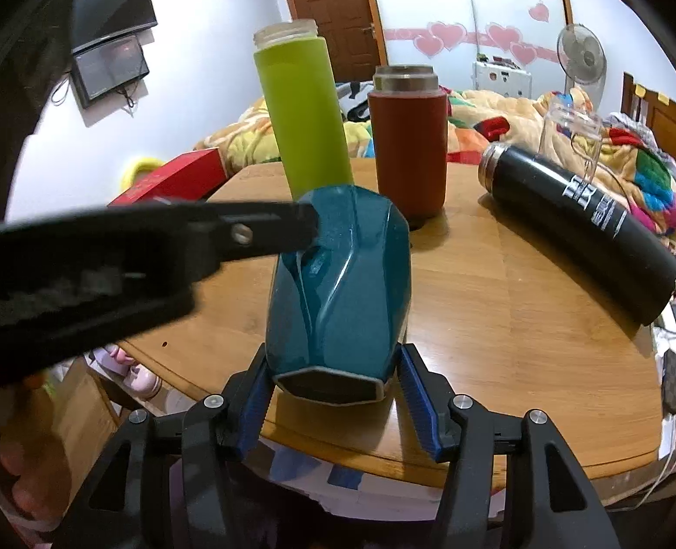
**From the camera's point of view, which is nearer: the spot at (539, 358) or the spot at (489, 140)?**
It looks like the spot at (539, 358) is nearer.

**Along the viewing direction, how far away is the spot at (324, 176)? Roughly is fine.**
I'd say 224 mm.

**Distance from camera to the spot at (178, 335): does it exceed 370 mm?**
No.

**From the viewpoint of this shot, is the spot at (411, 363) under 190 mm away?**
Yes.

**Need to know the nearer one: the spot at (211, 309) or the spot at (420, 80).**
The spot at (420, 80).

